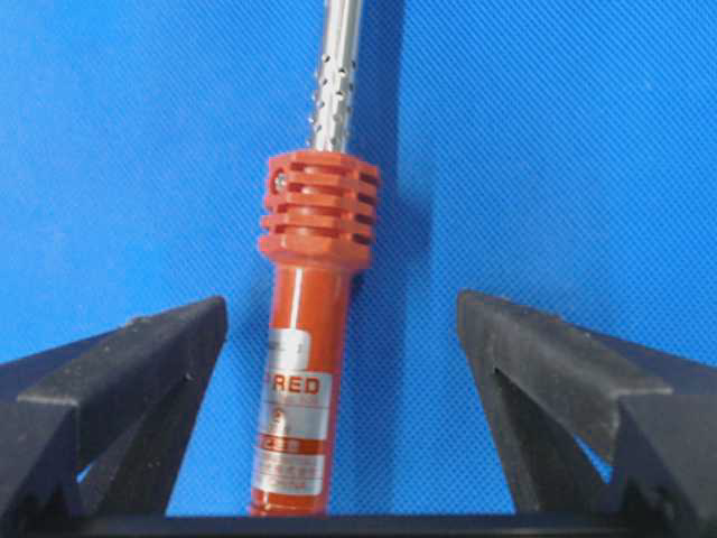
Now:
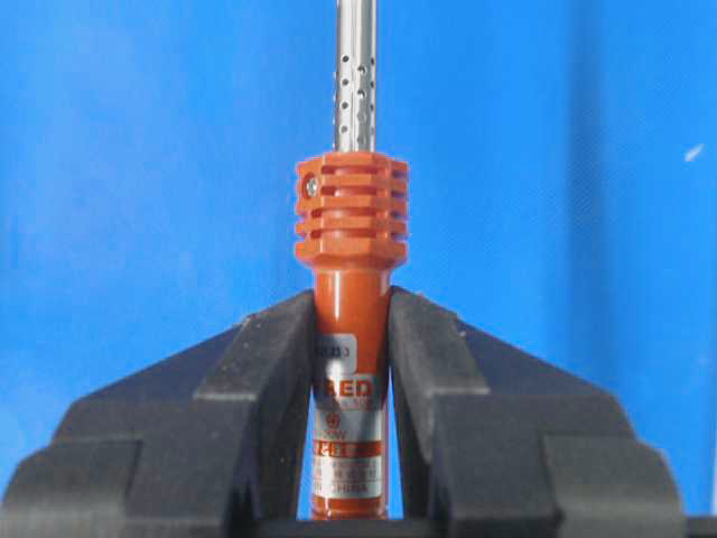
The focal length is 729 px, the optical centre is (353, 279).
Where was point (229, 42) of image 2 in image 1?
out of view
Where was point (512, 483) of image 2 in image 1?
on the gripper
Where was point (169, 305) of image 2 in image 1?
[27, 292]
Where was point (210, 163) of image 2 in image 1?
[79, 84]
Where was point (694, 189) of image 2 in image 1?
out of view
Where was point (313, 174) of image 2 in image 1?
moved
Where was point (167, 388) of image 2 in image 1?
on the gripper
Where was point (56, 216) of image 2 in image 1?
out of view
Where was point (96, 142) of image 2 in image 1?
out of view
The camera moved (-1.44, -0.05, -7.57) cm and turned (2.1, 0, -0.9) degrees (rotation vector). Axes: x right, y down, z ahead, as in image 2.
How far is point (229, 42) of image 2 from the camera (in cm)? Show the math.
Same point in image 1: out of view, so can't triangulate
Depth by eye: about 24.7 cm
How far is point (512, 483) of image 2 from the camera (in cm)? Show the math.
Same point in image 1: it moves with the camera, so can't triangulate
Depth by eye: about 7.2 cm
